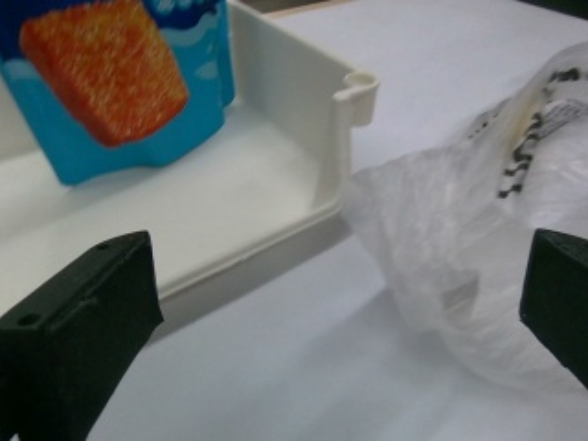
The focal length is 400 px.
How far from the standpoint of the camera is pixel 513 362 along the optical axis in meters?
0.18

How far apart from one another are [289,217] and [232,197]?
0.04 meters

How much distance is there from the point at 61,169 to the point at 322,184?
172 millimetres

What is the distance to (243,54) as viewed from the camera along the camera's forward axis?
32.2 cm

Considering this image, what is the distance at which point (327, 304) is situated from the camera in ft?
0.71

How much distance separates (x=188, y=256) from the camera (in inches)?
9.21

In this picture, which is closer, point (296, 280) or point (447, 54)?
point (296, 280)

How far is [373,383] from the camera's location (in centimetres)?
18.6

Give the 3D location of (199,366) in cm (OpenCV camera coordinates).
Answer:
(-4.5, 7.0, 19.1)

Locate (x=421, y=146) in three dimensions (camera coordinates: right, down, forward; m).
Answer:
(0.102, -0.060, 0.318)

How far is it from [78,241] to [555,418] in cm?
26.6

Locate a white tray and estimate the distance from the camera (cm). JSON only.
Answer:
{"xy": [294, 111], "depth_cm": 29.0}

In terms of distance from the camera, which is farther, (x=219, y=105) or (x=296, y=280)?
(x=219, y=105)

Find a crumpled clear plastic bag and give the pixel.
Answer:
[542, 184]

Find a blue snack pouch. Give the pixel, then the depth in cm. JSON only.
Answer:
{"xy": [111, 78], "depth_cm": 23.7}

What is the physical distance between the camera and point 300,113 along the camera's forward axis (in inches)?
11.19

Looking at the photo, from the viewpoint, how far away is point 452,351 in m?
0.19

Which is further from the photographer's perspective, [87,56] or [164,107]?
[164,107]

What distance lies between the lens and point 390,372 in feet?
0.62

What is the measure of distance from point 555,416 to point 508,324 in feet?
0.14
